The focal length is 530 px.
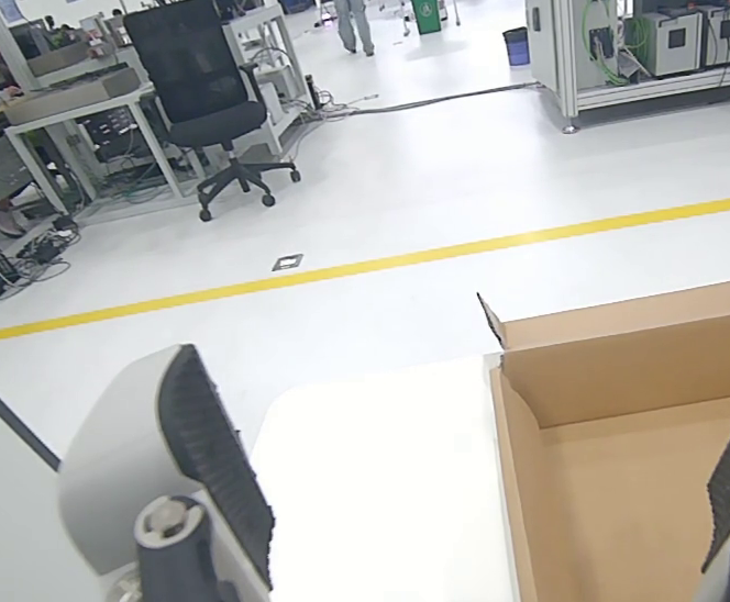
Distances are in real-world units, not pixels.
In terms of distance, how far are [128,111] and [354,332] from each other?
302.9cm

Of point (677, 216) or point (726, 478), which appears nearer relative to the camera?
point (726, 478)

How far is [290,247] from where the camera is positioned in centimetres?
257.8

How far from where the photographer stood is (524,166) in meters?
2.634

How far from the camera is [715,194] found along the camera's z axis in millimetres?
1955

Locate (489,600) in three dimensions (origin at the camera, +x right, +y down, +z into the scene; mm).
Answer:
(72, 181, 291)

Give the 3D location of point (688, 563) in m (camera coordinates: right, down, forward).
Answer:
(0.181, 0.148, 0.253)

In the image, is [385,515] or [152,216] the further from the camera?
[152,216]

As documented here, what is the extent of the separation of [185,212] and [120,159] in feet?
4.210

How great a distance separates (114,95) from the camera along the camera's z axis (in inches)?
131.66

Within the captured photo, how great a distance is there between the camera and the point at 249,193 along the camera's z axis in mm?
3342

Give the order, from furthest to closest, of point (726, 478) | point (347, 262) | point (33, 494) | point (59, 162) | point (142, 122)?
point (59, 162) → point (142, 122) → point (347, 262) → point (33, 494) → point (726, 478)

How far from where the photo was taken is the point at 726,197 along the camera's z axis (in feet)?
6.302

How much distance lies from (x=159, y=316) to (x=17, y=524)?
1883 mm

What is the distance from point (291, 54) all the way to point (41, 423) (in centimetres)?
331.4

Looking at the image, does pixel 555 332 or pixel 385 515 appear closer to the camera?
pixel 385 515

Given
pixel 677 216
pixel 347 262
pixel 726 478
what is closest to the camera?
pixel 726 478

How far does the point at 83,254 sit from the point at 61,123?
114.2cm

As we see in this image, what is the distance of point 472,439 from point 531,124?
3.033m

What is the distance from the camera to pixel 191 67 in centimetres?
313.2

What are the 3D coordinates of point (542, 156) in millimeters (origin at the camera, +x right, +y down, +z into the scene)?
(904, -750, 2686)

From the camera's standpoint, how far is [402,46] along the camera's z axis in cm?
533.8

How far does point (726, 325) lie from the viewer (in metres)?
0.333
